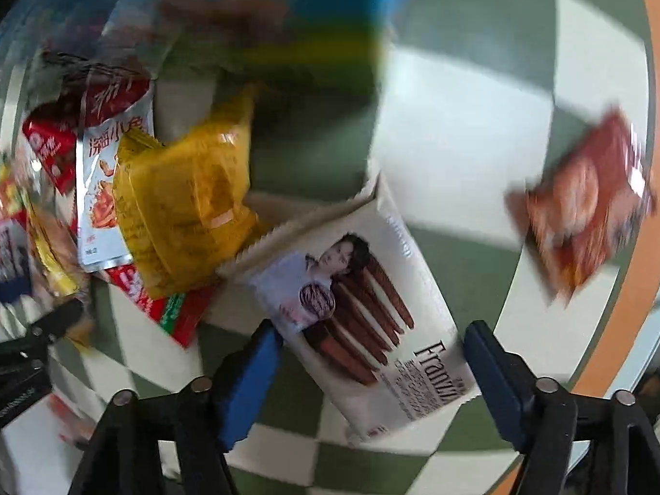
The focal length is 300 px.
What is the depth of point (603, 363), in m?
0.150
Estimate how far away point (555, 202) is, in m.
0.115
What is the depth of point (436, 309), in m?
0.103
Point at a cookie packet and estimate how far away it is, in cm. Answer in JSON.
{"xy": [344, 282], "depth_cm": 9.9}
